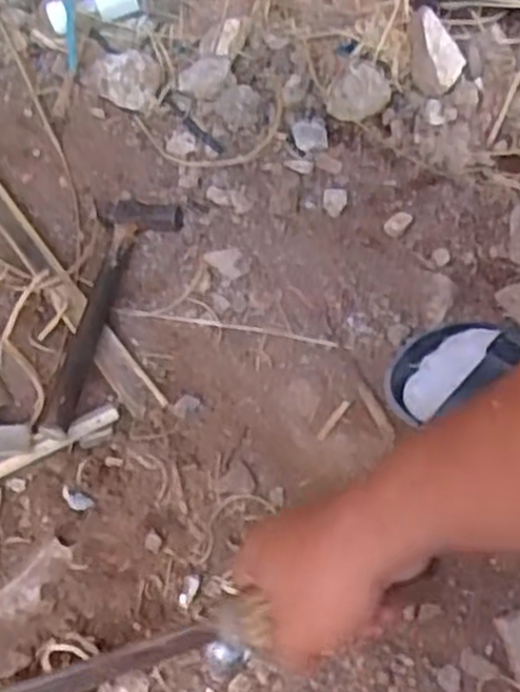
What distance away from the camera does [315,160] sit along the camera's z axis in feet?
2.541

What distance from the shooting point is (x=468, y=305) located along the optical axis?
2.295 feet

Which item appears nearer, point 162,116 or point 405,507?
point 405,507

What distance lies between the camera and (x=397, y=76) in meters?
0.773

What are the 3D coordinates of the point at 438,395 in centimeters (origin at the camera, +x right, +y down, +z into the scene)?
(13.4, 3.7, 63.4)

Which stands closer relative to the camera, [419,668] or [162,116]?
[419,668]

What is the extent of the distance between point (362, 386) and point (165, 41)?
0.390 m

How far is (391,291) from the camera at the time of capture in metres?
0.708

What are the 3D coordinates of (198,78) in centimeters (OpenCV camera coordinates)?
(-5.9, -25.6, 77.7)

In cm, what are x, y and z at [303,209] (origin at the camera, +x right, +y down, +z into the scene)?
(4.0, -12.5, 75.5)

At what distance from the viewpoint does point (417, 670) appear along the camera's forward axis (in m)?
0.598

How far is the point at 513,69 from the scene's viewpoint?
770mm

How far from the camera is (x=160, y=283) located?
0.727m

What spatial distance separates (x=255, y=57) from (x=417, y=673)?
0.561 metres

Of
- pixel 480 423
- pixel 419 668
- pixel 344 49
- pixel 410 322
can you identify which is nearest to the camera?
pixel 480 423

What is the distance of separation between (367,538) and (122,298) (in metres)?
0.398

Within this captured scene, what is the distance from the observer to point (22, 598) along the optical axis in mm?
624

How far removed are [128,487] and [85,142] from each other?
1.099ft

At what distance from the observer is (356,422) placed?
673 mm

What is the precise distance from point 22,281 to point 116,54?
24.7 centimetres

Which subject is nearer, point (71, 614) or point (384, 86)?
point (71, 614)

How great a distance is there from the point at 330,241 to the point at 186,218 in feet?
0.432

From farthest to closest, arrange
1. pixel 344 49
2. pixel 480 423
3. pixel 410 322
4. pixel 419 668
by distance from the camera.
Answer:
pixel 344 49 > pixel 410 322 > pixel 419 668 > pixel 480 423
